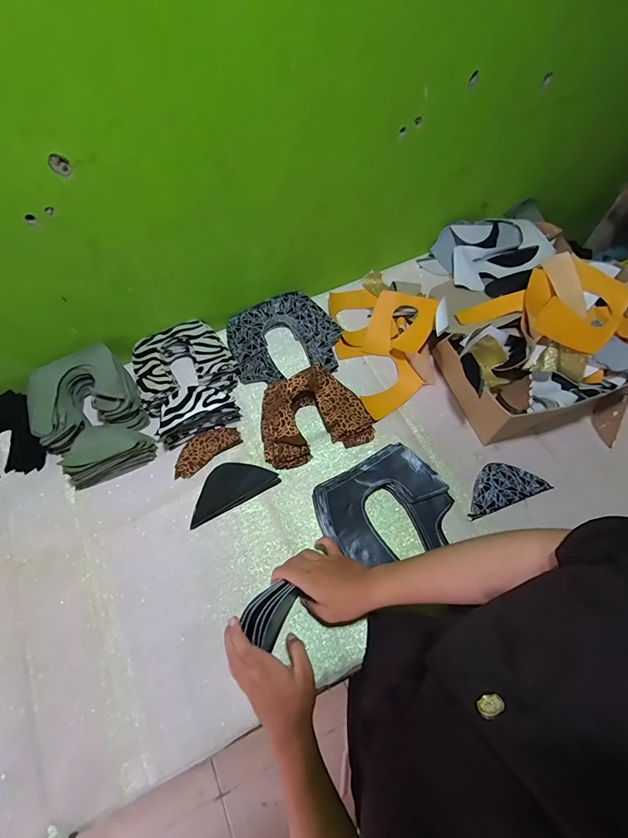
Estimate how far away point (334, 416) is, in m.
0.620
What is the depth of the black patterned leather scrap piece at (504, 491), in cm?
60.6
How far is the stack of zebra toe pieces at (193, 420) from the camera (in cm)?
62.2
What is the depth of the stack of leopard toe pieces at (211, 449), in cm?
62.9
